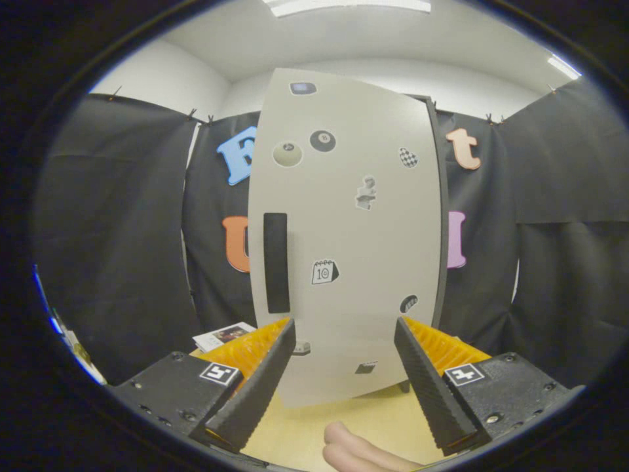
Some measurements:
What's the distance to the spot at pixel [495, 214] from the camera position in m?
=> Estimated at 0.809 metres.
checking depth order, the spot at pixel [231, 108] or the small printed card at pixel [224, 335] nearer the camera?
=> It's the small printed card at pixel [224, 335].
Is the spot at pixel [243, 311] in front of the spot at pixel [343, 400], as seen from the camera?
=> no
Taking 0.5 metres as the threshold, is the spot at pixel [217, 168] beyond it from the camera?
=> yes
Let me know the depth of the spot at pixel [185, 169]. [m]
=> 1.034 metres.
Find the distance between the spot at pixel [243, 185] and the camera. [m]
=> It's about 1.022 metres away.
